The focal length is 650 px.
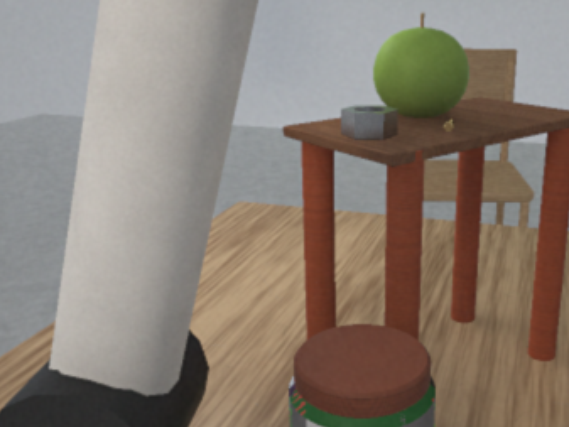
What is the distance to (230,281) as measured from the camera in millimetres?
730

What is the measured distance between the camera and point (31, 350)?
2.002 feet

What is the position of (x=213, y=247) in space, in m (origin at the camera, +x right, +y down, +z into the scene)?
(-0.086, 0.042, 0.829)

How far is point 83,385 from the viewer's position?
24.4 cm

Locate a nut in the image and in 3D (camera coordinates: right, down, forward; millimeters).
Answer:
[368, 122], at (53, -57, 407)

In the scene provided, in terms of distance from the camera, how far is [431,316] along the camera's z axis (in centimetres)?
62.7

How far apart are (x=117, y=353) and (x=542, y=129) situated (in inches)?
13.39

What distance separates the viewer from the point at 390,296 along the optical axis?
0.417m

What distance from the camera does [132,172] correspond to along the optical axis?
0.721 feet

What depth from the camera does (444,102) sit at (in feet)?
1.483

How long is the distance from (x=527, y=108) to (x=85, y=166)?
391mm

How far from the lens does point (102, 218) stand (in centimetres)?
22.8

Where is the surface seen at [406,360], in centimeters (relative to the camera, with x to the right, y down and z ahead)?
(6.6, 8.0, 35.1)
